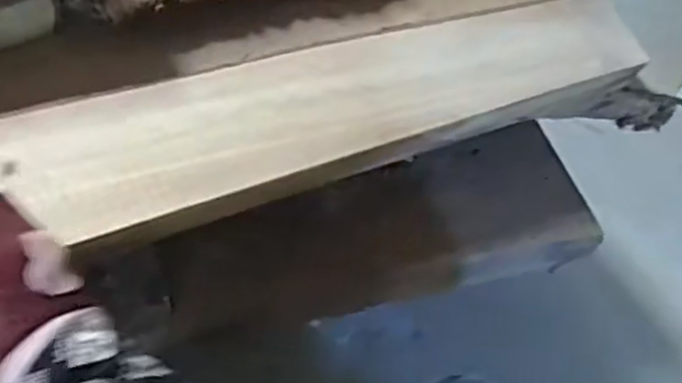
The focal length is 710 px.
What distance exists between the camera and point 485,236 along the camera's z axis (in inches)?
26.00

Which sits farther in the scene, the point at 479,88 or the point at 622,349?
the point at 622,349

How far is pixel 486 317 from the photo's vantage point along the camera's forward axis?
110.2cm

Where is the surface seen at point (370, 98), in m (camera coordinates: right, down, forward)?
(0.019, -0.068, 0.533)

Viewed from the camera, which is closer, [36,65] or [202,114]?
[202,114]

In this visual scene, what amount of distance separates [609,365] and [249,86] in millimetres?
770

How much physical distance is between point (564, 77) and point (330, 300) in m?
0.271

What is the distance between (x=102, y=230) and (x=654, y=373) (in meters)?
0.855

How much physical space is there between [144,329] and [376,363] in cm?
48.9

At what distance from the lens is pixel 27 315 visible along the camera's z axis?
36.3 cm

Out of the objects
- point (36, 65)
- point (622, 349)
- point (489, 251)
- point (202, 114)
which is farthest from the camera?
point (622, 349)

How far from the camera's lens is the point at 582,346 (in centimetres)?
110.0

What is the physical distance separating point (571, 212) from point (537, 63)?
159 millimetres

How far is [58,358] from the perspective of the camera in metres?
0.351

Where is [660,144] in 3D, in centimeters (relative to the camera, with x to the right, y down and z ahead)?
(50.1, -7.6, 126.5)

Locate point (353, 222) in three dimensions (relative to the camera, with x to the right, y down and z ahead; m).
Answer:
(0.008, 0.028, 0.643)

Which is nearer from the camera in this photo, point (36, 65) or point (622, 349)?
point (36, 65)

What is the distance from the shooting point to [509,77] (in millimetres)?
575

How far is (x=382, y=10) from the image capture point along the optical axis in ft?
2.112

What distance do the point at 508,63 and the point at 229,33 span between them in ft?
0.734

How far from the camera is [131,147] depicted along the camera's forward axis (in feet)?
1.566

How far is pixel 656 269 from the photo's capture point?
1161mm

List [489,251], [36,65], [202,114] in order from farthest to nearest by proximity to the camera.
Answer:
[489,251] → [36,65] → [202,114]
